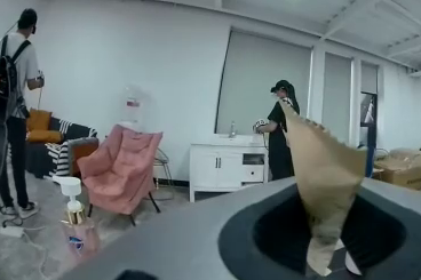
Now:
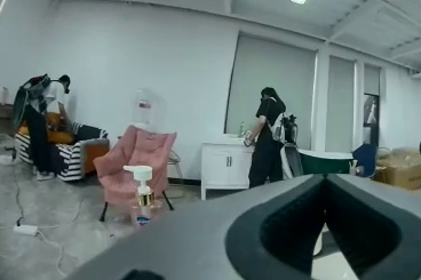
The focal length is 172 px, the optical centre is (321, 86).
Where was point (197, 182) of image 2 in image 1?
[186, 183]
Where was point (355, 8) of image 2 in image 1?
[351, 3]
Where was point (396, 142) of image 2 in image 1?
[394, 143]
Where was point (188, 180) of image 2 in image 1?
[177, 181]
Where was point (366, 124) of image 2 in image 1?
[363, 123]
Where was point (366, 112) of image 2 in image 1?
[363, 111]
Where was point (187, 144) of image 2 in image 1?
[176, 144]
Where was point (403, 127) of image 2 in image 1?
[401, 127]
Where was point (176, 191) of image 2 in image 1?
[165, 192]
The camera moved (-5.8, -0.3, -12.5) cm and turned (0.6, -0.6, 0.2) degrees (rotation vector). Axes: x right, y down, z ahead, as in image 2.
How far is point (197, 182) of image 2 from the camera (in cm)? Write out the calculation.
Same point in image 1: (186, 183)
Lens distortion: too large to triangulate
Depth by eye: about 207.0 cm
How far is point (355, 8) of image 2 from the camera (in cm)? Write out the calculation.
Same point in image 1: (351, 3)
Lens distortion: too large to triangulate
Depth by eye: about 265.6 cm
